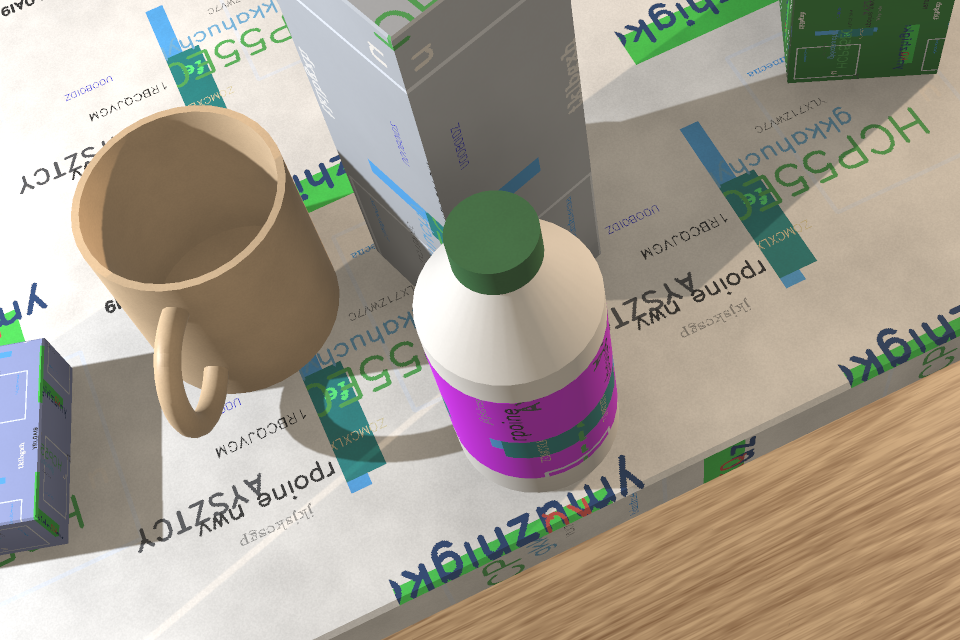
Along the camera's viewing axis, the bottle at (519, 344) is 0.428 m out.
As far as I can tell, the spot at (893, 350) is 0.525 m from the camera.
In the real scene, the mug at (191, 225) and the bottle at (519, 344) are separated by 0.208 m, point to point.
The image puts the mug at (191, 225) at a depth of 0.578 m.
The range from the camera to the spot at (558, 76) is 0.451 m.
Of the spot at (191, 237) and the spot at (508, 57), the more distant from the viewpoint is the spot at (191, 237).
The spot at (558, 76) lies at a distance from the spot at (543, 295) of about 0.078 m.
The spot at (598, 161) is at a depth of 0.586 m.
